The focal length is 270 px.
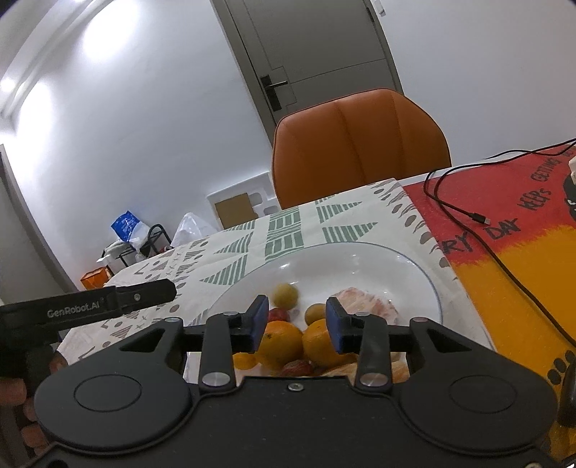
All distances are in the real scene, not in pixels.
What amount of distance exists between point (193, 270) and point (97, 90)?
6.406 feet

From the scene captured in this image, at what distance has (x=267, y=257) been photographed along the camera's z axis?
363 mm

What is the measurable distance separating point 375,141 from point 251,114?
3.514 feet

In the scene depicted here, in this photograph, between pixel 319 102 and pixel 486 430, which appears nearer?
pixel 486 430

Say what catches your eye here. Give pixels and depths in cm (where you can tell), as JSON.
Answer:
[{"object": "yellow-green fruit", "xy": [285, 295], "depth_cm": 24.9}, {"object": "white plate", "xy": [414, 270], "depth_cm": 20.0}, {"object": "dark red fruit", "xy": [278, 315]}]

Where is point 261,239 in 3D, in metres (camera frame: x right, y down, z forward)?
(-0.054, 0.004, 0.418)

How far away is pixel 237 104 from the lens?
146.4 centimetres

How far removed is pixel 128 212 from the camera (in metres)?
1.787

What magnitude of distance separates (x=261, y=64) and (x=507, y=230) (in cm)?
155.5

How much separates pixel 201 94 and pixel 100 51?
976mm

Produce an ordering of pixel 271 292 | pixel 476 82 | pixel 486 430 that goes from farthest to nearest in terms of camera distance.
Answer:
pixel 476 82 → pixel 271 292 → pixel 486 430

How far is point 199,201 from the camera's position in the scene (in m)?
1.770

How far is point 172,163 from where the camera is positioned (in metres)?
1.644

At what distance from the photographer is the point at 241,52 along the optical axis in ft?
4.259

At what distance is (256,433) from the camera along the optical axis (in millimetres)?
41

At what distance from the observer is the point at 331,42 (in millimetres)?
1259

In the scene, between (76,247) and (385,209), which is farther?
(76,247)

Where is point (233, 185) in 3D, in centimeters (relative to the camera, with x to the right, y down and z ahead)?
(-40.2, -33.2, 167.9)
